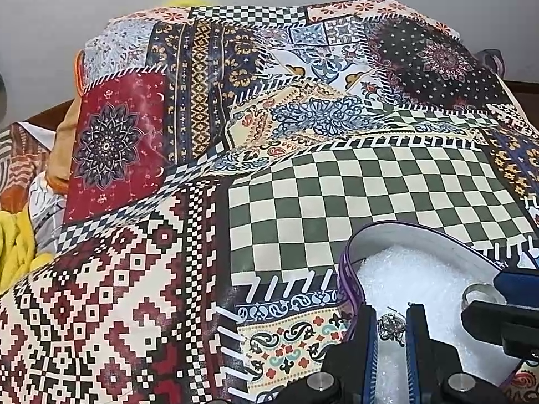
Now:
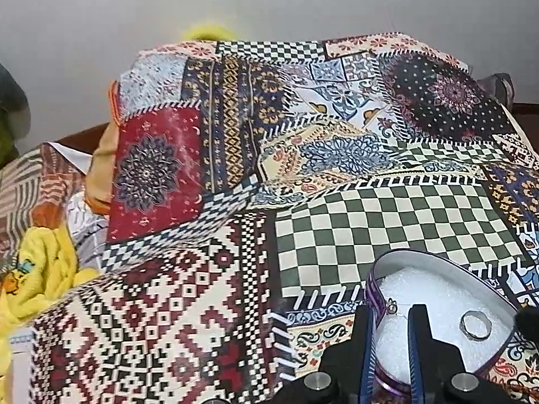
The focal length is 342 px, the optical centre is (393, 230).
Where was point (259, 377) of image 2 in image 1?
[201, 393]
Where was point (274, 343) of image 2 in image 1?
[220, 347]
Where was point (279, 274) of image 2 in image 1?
[229, 255]
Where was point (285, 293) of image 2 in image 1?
[235, 280]
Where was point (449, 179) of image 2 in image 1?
[445, 142]
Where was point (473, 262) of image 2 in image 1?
[477, 240]
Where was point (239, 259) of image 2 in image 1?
[182, 236]
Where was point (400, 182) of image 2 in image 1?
[385, 143]
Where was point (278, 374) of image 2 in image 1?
[225, 388]
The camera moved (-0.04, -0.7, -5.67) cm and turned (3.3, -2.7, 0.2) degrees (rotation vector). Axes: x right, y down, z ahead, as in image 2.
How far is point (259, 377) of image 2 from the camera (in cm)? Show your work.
Match in image 1: (201, 393)
Lens distortion: too large to triangulate
Depth ≈ 18.1 cm
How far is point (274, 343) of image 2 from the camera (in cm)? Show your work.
Match in image 1: (220, 347)
Lens distortion: too large to triangulate
Depth ≈ 19.7 cm
